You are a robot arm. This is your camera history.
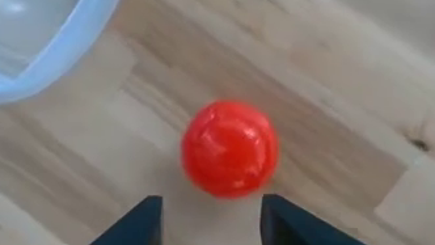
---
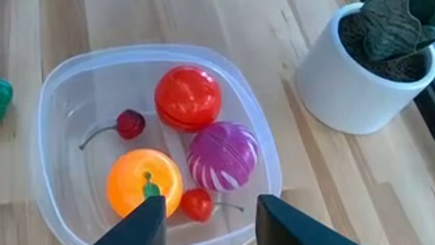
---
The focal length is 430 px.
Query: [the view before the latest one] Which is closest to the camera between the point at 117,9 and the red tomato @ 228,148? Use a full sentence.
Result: In the depth comparison of the point at 117,9 and the red tomato @ 228,148, the closer one is the red tomato @ 228,148.
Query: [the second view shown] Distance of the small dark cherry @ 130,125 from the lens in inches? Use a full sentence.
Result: Seen from the camera, the small dark cherry @ 130,125 lies at a depth of 13.3 inches.
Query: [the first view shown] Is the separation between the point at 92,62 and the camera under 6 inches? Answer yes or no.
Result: no
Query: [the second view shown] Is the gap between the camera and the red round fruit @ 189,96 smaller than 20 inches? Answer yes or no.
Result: yes
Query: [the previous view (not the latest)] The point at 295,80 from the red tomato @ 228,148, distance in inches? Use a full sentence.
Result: The point at 295,80 and the red tomato @ 228,148 are 2.8 inches apart.
